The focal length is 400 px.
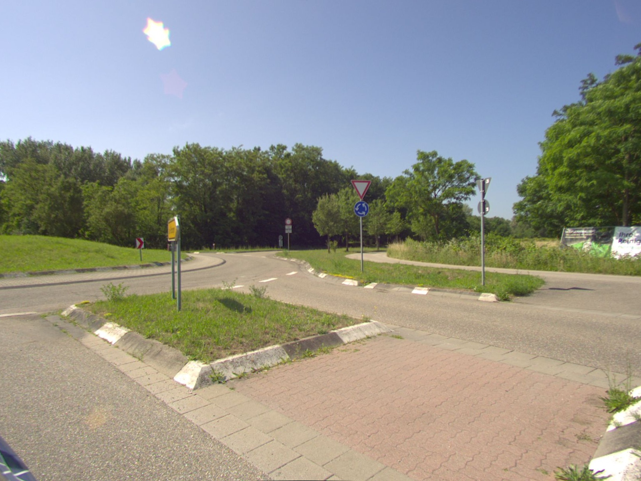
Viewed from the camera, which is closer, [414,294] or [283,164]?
[414,294]

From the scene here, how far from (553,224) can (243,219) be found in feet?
126

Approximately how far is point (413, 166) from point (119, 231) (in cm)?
3495

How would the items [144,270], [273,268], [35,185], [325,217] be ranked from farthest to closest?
[35,185]
[325,217]
[273,268]
[144,270]

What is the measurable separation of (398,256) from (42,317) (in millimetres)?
23471

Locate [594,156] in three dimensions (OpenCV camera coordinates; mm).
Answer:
(11635, -3467, 17411)

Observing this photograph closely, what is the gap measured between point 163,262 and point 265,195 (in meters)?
36.5

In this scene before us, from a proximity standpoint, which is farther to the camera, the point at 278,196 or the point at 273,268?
the point at 278,196

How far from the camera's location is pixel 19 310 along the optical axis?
9.03m

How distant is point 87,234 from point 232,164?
19.5m

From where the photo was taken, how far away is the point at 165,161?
5063cm

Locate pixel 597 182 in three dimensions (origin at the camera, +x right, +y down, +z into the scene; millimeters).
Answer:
(11125, -2270, 16521)

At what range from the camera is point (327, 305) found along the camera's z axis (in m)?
9.21

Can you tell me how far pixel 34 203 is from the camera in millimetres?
49593

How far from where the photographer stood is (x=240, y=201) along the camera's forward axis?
60692 millimetres

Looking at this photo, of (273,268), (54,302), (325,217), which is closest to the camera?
(54,302)

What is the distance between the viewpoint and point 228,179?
5675cm

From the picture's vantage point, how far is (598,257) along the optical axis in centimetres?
1673

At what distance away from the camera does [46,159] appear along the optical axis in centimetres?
6928

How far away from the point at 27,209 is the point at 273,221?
31642mm

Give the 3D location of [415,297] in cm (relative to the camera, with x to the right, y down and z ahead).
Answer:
(250, 146, 1066)

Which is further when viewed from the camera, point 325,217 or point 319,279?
point 325,217

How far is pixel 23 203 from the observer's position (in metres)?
49.7
